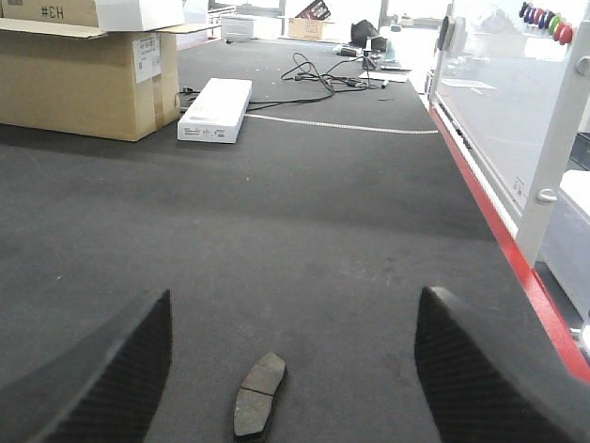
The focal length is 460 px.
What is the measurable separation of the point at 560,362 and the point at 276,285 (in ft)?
1.102

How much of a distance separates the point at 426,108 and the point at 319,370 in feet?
4.515

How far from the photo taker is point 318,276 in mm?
636

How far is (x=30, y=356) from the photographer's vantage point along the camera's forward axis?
47.5cm

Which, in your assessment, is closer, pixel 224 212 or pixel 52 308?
pixel 52 308

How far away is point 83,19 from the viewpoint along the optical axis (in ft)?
3.274

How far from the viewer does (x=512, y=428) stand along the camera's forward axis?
0.265 feet

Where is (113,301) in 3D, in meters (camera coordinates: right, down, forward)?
(-0.218, 0.096, 0.561)

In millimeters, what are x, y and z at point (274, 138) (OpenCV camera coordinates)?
(-52, -214, 1187)

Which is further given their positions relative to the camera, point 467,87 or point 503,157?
point 467,87

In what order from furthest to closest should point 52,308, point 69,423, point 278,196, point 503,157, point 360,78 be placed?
point 360,78, point 503,157, point 278,196, point 52,308, point 69,423

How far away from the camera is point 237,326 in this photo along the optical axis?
53.4 cm

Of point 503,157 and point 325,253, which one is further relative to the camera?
point 503,157

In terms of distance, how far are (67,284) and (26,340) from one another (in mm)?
102

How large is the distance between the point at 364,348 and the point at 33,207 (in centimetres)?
58.2

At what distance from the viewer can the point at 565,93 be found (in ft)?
2.166

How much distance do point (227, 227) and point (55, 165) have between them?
16.80 inches

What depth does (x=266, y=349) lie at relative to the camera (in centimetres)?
50.6

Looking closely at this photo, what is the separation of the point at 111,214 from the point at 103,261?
0.471ft

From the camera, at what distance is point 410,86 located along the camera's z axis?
1.981m

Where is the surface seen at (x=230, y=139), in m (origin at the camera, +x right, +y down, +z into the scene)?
(-0.156, -0.199, 1.119)

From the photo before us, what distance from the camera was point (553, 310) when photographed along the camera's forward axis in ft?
1.981

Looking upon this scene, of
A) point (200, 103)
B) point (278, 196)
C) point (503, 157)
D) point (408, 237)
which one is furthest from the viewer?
point (200, 103)
